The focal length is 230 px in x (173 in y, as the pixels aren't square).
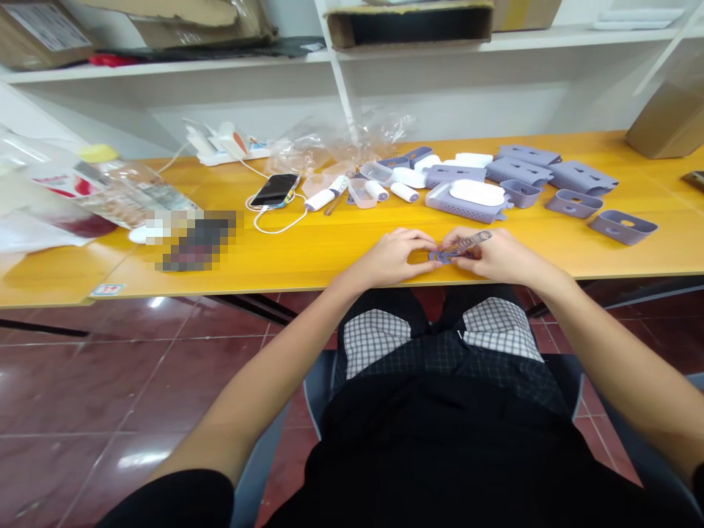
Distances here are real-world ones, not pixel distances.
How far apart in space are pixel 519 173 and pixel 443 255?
29.5 cm

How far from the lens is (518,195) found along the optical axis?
377 millimetres

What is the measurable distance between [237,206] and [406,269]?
1.476ft

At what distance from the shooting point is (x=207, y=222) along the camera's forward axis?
49.1 centimetres

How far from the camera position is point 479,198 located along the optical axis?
356mm

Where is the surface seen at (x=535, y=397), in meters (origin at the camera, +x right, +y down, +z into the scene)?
(0.261, 0.257, 0.291)

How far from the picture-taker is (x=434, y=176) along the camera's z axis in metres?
0.441

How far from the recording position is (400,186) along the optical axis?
456mm

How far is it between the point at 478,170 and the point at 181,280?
1.932ft

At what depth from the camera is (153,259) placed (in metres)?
0.448

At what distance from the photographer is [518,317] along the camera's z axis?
414 mm

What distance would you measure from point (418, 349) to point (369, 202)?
37.8 centimetres

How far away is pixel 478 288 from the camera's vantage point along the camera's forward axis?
1.840ft

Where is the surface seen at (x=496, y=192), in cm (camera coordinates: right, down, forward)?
(23.7, -15.9, 34.5)

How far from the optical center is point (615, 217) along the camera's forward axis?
0.304 m

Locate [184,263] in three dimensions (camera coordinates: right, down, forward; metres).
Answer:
(-0.276, -0.001, 0.473)

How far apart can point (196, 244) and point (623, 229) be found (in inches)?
27.93

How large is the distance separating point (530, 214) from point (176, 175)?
849mm
